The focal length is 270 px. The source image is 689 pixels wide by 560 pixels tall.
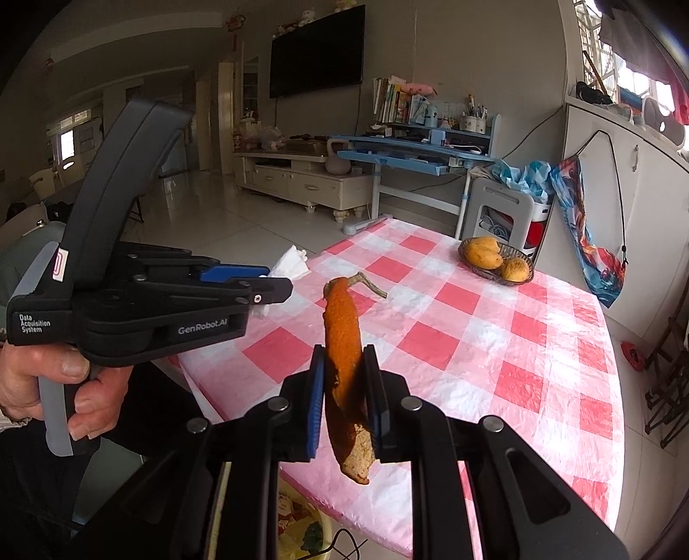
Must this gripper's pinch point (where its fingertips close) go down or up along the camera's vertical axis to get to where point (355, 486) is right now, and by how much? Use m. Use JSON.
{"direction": "down", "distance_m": 0.100}

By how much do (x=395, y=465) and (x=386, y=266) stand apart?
0.291 meters

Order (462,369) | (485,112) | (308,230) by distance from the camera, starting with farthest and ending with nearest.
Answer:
(308,230) > (485,112) > (462,369)

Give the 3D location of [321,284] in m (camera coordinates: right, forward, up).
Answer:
(-0.031, 0.352, 0.007)

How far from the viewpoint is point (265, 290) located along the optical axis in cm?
16.1

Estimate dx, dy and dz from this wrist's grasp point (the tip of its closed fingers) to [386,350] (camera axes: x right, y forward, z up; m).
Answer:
(0.041, 0.132, -0.025)

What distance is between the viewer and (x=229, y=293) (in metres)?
0.123

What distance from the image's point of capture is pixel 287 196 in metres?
1.962

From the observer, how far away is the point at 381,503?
13.5 cm

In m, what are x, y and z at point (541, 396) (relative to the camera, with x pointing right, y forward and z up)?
(0.203, 0.199, -0.110)

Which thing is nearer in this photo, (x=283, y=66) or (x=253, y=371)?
(x=253, y=371)

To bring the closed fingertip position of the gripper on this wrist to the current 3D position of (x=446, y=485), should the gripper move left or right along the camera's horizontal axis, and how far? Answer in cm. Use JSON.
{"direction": "right", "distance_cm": 2.1}

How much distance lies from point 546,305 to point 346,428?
0.398 meters

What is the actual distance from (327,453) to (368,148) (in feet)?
4.484

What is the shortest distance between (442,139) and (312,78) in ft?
4.656

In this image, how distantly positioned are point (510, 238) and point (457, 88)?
917 mm

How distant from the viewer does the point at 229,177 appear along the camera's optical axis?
126.20 inches

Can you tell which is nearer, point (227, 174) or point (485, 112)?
point (485, 112)

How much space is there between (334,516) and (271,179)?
88.95 inches

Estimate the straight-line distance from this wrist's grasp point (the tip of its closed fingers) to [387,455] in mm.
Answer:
68

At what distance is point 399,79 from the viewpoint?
120.0cm

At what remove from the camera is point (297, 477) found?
150 millimetres

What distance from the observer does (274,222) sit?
171.8cm

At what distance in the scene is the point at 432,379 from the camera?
229 millimetres

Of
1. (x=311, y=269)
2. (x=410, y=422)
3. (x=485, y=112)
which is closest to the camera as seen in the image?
(x=410, y=422)

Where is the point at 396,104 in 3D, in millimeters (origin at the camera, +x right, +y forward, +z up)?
(309, 1264, 1087)

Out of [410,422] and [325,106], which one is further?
[325,106]
